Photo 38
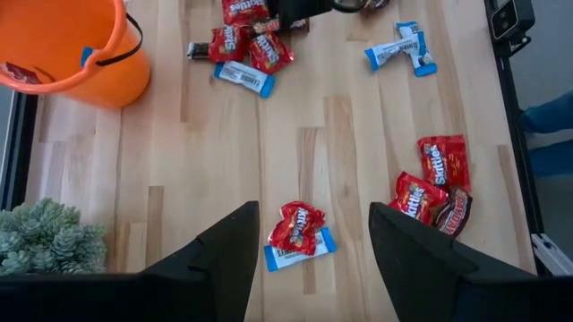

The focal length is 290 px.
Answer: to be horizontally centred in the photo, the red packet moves left.
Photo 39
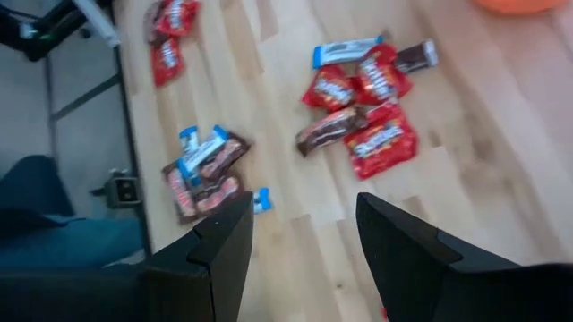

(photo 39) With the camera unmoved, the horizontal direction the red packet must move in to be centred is left.
